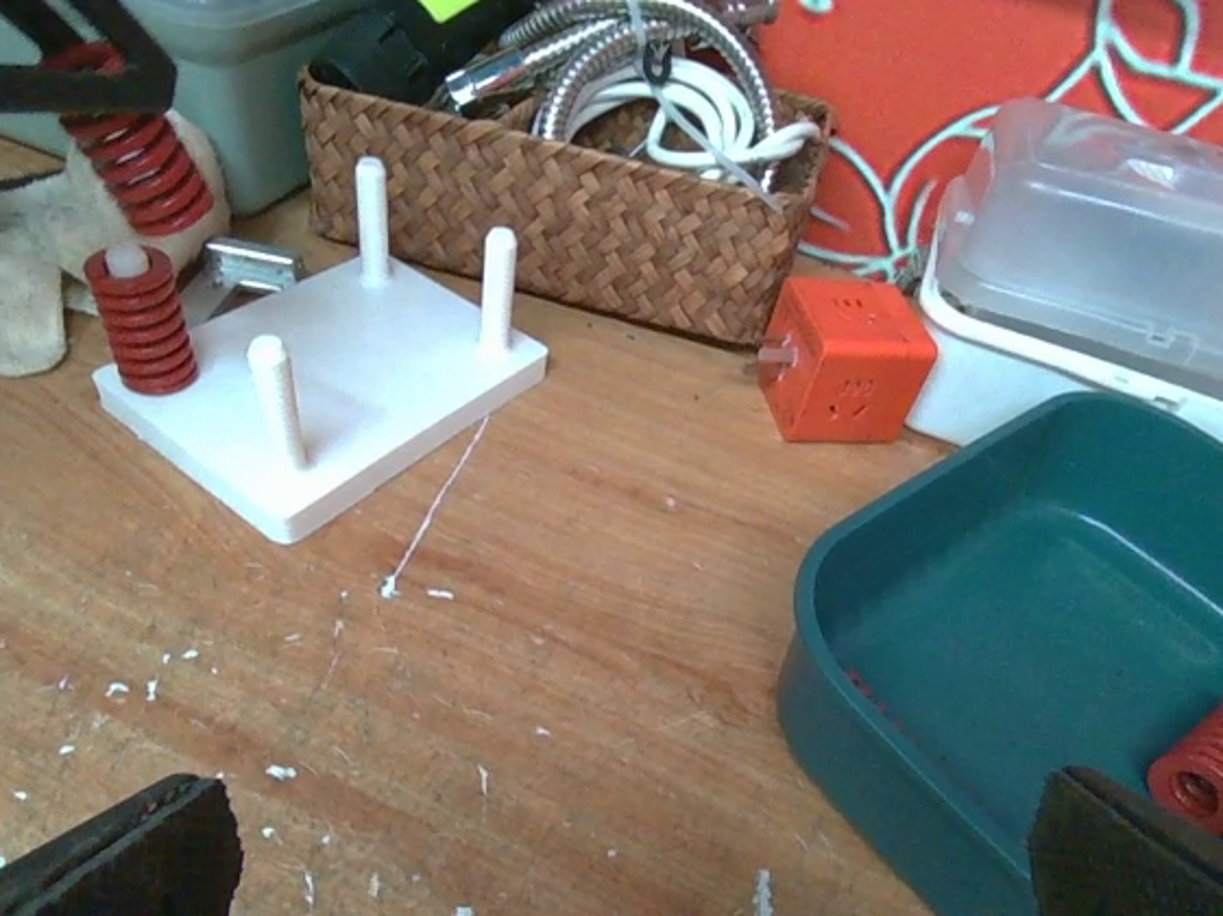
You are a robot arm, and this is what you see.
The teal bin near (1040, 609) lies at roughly thirty-six centimetres from the camera.
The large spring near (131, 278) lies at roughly thirty-one centimetres from the camera.
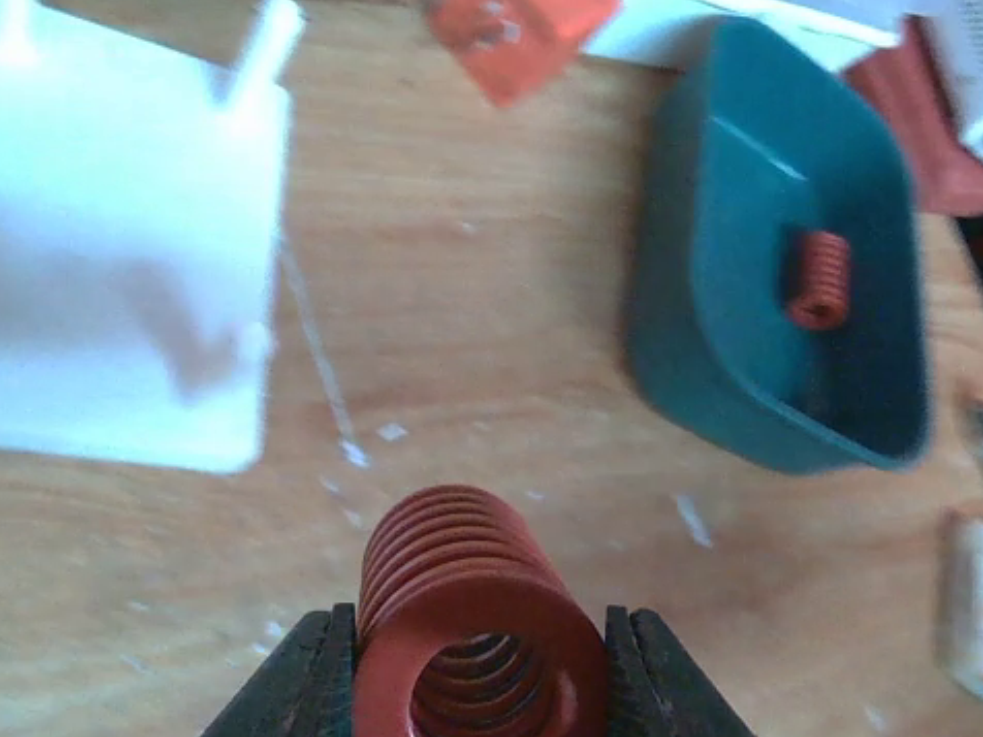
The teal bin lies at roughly fifty-two centimetres from the camera.
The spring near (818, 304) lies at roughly forty-seven centimetres from the camera.
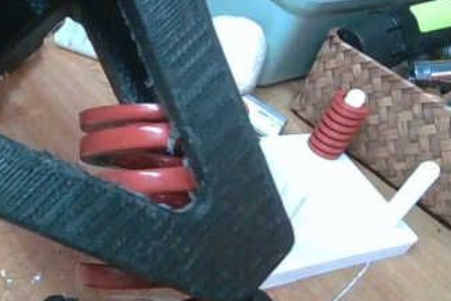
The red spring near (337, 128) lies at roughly forty-one centimetres from the camera.
